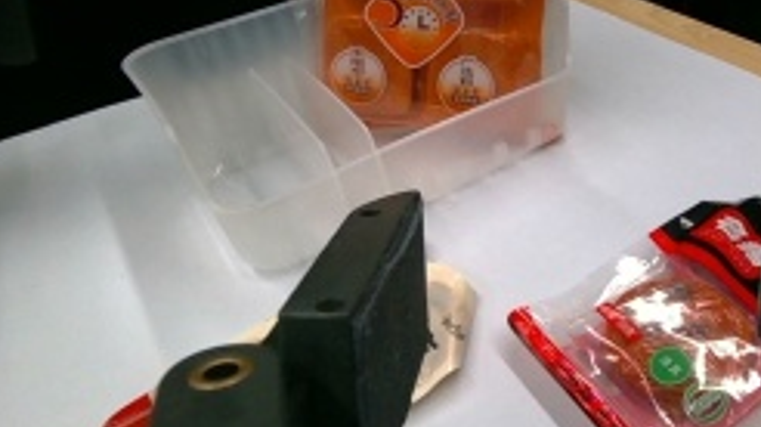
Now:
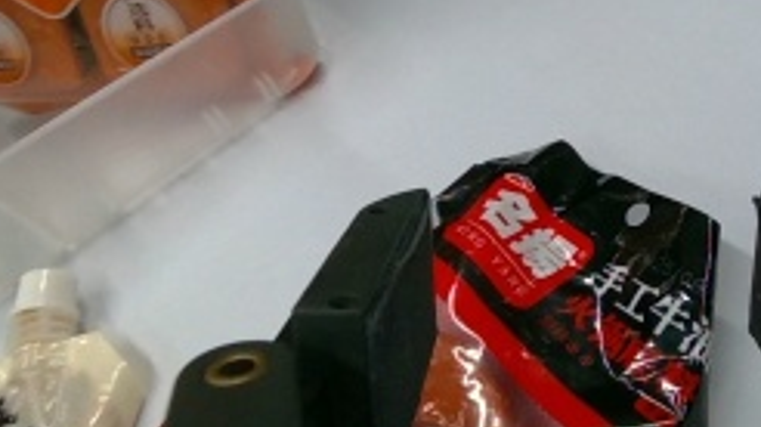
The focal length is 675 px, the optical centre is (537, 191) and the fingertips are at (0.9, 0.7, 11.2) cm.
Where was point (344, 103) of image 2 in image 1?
[581, 158]
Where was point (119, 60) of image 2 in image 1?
[441, 100]
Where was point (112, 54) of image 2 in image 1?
[438, 96]
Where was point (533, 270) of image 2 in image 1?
[751, 261]
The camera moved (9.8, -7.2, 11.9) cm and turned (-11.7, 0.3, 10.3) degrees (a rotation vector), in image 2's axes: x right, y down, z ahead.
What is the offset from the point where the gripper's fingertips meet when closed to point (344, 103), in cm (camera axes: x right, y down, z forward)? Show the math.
In image 1: (581, 158)
Lens distortion: small
Corrected for the turn = (581, 158) rotated by (11.7, -0.3, -10.3) degrees = (559, 10)
Disparity in x = 559 - 344 = 215 px
Pixels from centre = 559 - 537 = 22 px
Depth = (focal length * move right - pixels from centre * move ahead) / disparity = (675 * 9.8 - 22 * 11.9) / 215 = (6615 - 261.8) / 215 = 6353.2 / 215 = 29.5 cm
Right of the camera = (x - centre x) * depth / focal length = (344 - 537) * 29.5 / 675 = -8.4 cm
Down from the camera = (y - centre y) * depth / focal length = (103 - 191) * 29.5 / 675 = -3.8 cm
From the fingertips = (right, down, depth) - fingertips = (-8.4, -3.8, 29.5) - (0.9, 0.7, 11.2) = (-9.3, -4.5, 18.3) cm
Between the fingers? no
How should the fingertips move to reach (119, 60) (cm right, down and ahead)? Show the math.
In image 1: (441, 100)
Lens distortion: small
Corrected for the turn = (441, 100) rotated by (11.7, -0.3, -10.3) degrees = (405, -25)
Disparity in x = 405 - 119 = 286 px
Pixels from centre = 405 - 537 = -132 px
Depth = (focal length * move right - pixels from centre * move ahead) / disparity = (675 * 9.8 - (-132) * 11.9) / 286 = (6615 - (-1570.8)) / 286 = 8185.8 / 286 = 28.6 cm
Right of the camera ~ -17.9 cm
Down from the camera ~ -5.6 cm
From the fingertips = (right, down, depth) - fingertips = (-17.9, -5.6, 28.6) - (0.9, 0.7, 11.2) = (-18.8, -6.3, 17.4) cm
Between the fingers? no
